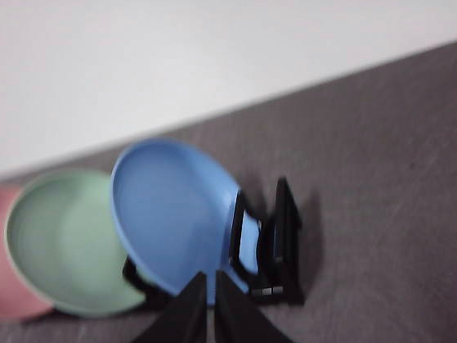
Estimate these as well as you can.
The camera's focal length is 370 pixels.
* **end effector tip to the blue plate near [174, 196] distance:** 29.9 centimetres
* **forward distance from the gripper tips along the gripper's pointing direction to the green plate near [67, 251]:** 28.8 centimetres
* **left/right shift for the green plate near [67, 251]:** 17.2 centimetres left
